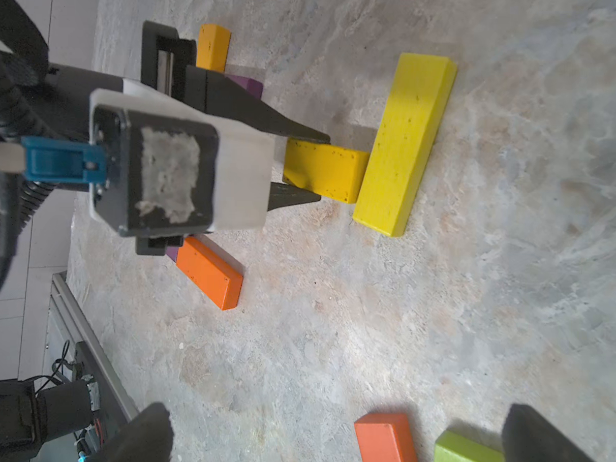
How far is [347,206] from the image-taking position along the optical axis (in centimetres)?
22.7

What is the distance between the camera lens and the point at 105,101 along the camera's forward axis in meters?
0.107

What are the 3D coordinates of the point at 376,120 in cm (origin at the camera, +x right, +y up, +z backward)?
(4.4, 6.5, -21.2)

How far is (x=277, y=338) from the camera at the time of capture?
27.6cm

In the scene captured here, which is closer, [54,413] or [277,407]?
[277,407]

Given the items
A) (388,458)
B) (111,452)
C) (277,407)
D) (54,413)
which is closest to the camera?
(111,452)

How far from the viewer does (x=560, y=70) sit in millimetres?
144

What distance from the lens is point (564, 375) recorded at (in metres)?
0.144

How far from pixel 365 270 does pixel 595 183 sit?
0.414 ft

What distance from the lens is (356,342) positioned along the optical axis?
0.730 feet

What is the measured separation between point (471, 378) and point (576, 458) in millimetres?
112

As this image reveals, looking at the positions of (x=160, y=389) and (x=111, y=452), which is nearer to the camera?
(x=111, y=452)

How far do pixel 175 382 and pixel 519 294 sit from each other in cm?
36.1

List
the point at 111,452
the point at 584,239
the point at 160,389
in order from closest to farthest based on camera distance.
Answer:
the point at 111,452 < the point at 584,239 < the point at 160,389

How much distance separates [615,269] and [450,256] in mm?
70

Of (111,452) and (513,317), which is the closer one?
(111,452)

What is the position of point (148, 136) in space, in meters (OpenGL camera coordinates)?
(-0.045, 0.025, -0.101)

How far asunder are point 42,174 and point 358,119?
0.169 meters

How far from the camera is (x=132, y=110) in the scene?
3.94 inches

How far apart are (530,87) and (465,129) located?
0.033m

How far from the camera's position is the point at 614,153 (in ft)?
0.432

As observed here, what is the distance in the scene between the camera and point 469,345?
17.3 centimetres

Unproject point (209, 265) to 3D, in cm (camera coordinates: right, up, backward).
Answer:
(-8.7, -2.8, -31.7)
